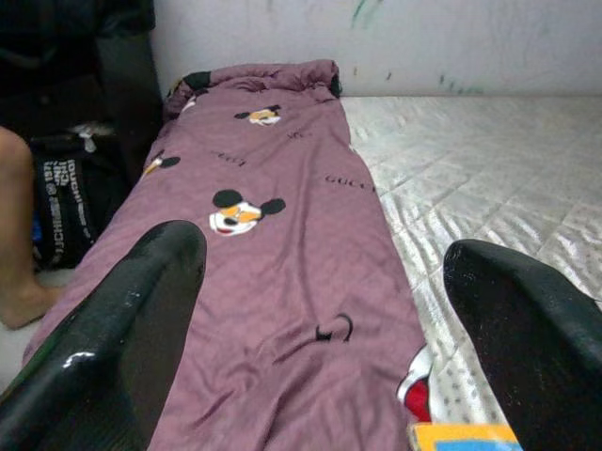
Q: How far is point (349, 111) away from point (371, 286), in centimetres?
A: 83.3 centimetres
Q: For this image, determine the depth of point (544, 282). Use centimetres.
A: 7.0 centimetres
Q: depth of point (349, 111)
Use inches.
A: 47.2 inches
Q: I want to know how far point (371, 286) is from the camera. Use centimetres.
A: 49.2 centimetres
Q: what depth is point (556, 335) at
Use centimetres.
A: 6.1 centimetres
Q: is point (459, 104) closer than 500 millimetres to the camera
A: no
